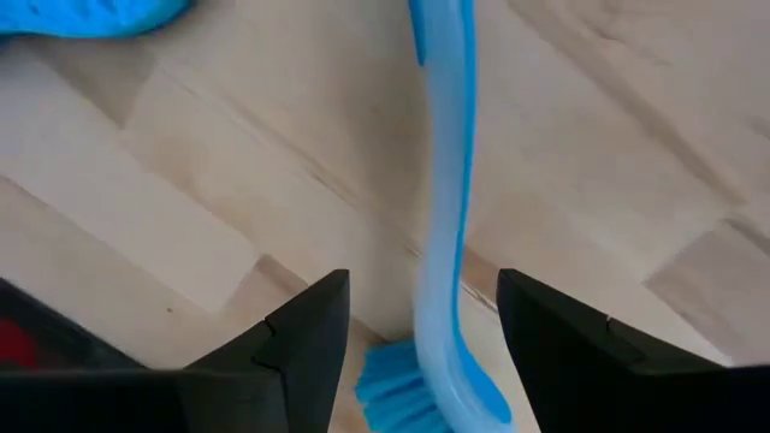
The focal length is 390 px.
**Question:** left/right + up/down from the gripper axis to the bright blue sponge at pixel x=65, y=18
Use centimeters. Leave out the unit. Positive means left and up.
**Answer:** +10.9, +7.0

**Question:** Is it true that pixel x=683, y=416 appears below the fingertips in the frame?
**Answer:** yes

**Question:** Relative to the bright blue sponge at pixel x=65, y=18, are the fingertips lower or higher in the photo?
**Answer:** lower

